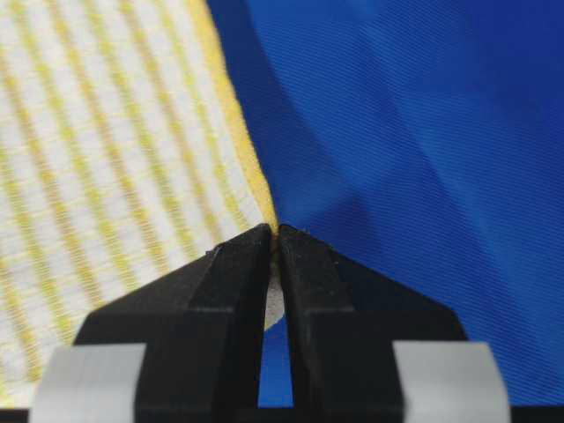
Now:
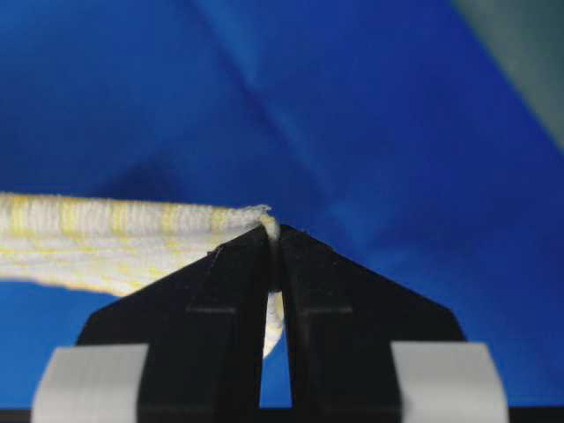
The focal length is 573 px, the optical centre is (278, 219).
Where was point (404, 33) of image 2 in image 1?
out of view
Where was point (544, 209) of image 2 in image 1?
out of view
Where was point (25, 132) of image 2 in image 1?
out of view
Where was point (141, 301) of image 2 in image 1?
on the gripper
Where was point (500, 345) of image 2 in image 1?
[552, 226]
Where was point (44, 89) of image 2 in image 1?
out of view
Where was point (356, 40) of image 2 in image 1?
out of view
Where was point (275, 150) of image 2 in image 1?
out of view
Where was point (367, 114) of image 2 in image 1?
out of view
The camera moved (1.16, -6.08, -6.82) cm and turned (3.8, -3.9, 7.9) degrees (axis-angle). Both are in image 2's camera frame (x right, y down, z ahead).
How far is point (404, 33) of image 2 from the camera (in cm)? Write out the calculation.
Match in image 1: out of view, so can't triangulate
Depth by eye ~ 33.2 cm
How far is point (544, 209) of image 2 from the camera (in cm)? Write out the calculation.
Match in image 1: out of view, so can't triangulate
Depth by eye ~ 29.7 cm
